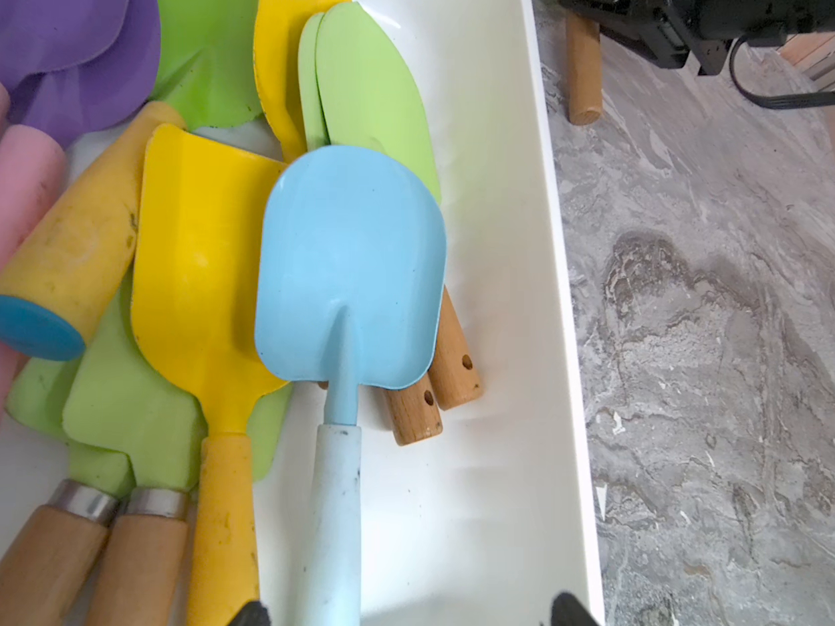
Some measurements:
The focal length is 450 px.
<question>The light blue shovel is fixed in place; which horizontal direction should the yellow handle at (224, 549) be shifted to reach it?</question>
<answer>right</answer>
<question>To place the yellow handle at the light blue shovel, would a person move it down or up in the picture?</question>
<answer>up</answer>
